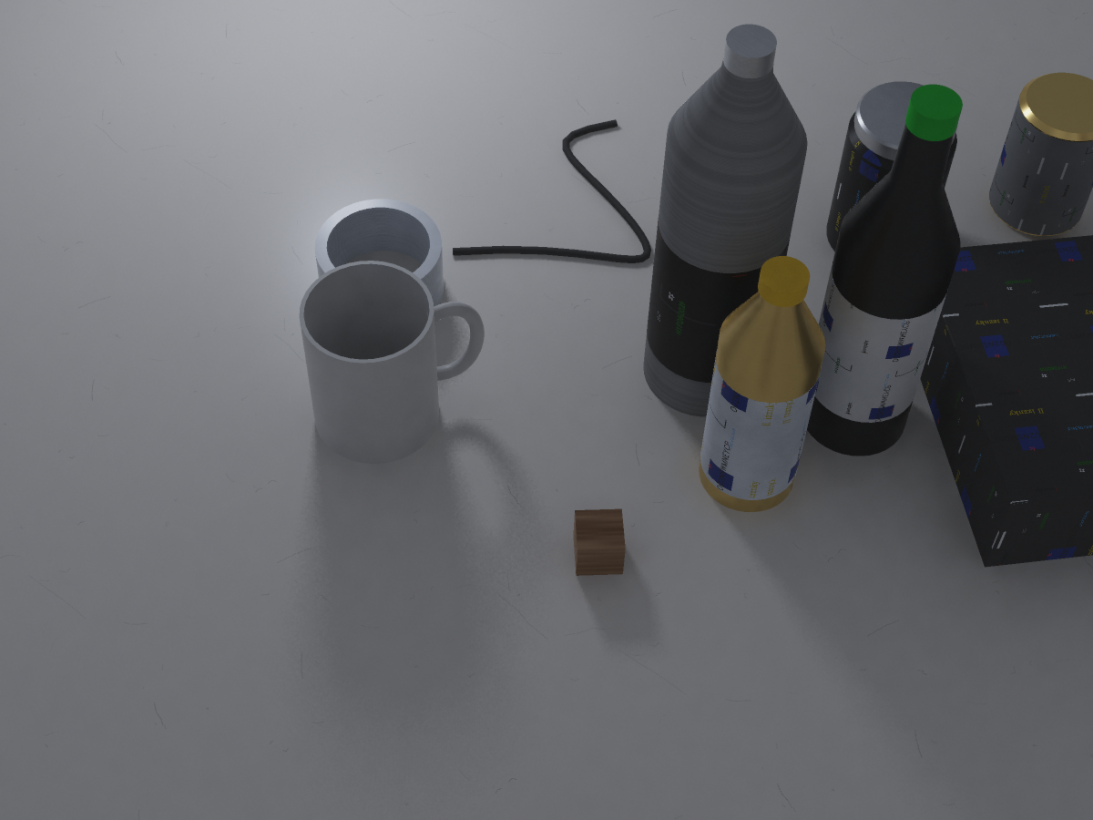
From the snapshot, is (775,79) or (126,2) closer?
(775,79)

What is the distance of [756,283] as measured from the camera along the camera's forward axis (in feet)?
3.67

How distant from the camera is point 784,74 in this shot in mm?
1448

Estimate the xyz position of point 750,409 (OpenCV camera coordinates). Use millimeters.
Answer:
(130, 0, 1088)

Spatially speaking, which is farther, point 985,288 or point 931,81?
point 931,81

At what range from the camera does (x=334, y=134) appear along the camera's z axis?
4.574ft

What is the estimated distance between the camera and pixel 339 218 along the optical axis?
4.174ft

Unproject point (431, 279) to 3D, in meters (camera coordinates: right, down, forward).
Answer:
(-0.085, -0.096, 1.250)

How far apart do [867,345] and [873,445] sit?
4.37 inches

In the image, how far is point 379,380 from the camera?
112.3cm

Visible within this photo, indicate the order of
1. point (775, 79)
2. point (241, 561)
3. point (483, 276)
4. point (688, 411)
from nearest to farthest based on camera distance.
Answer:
1. point (775, 79)
2. point (241, 561)
3. point (688, 411)
4. point (483, 276)

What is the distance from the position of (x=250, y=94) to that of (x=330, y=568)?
47.2cm

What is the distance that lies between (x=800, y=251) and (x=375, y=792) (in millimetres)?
545

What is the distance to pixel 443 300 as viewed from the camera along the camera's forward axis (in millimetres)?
1289

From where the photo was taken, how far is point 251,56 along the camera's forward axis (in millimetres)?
1449

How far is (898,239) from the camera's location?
41.21 inches

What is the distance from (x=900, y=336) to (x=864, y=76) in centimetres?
42.0
